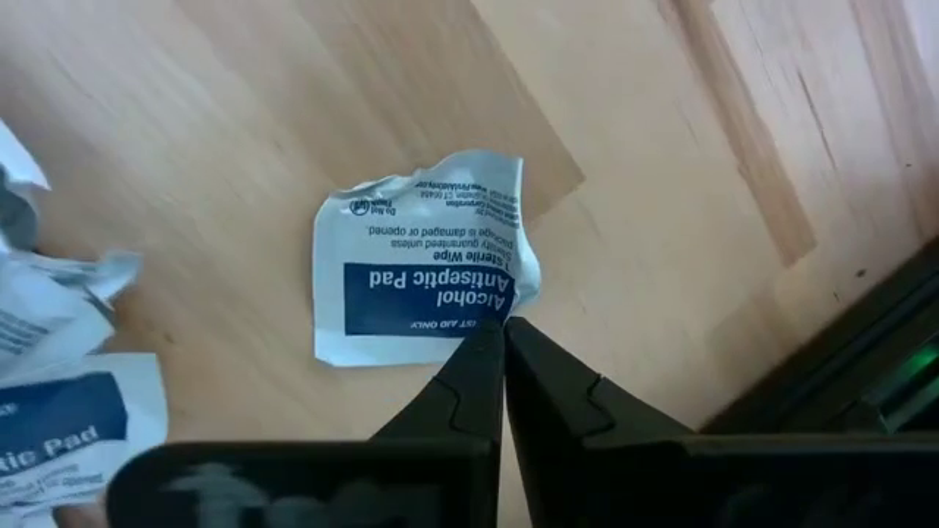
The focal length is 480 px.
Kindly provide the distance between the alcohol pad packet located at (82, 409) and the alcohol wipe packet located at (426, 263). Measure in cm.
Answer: Looks like 7.0 cm.
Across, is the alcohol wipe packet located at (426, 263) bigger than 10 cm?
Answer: No
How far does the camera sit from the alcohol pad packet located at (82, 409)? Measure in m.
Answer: Close to 0.089 m.
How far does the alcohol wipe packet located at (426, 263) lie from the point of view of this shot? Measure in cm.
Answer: Approximately 10.3 cm.
